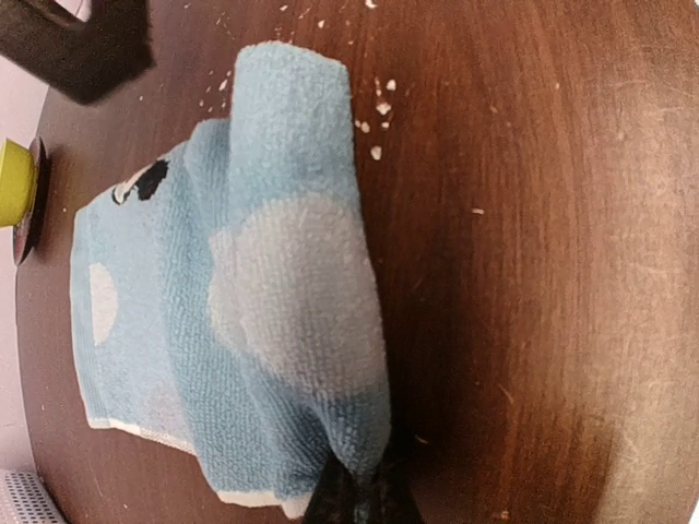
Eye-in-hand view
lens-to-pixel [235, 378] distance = 11.1 centimeters
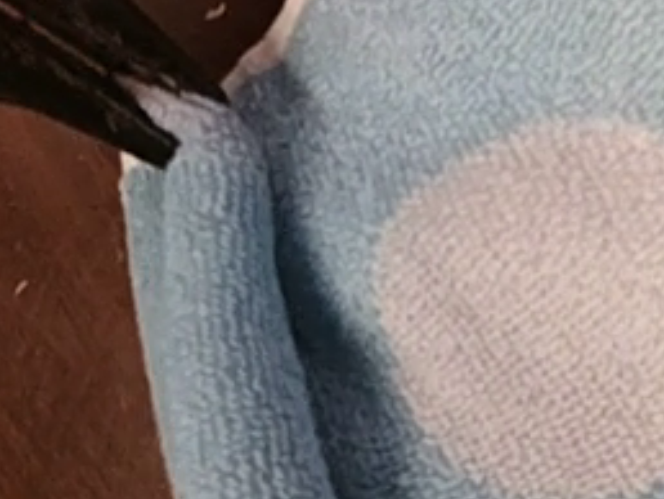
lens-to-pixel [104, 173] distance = 17.2 centimeters
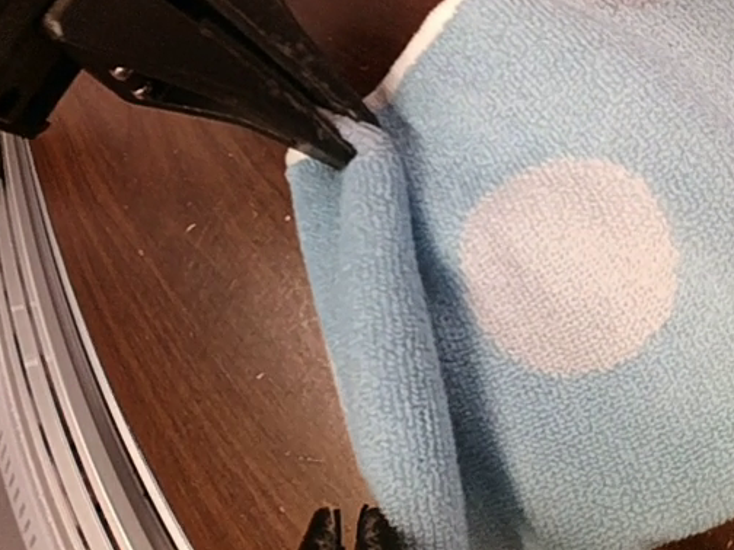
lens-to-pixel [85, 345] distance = 20.9 centimeters
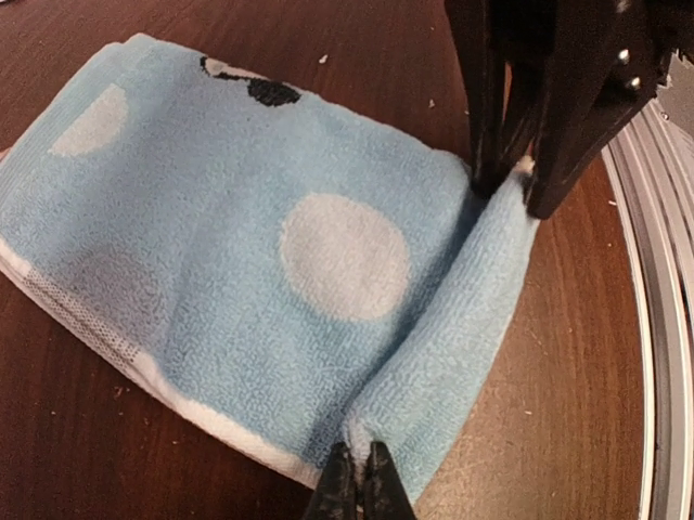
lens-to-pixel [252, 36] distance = 18.2 centimeters
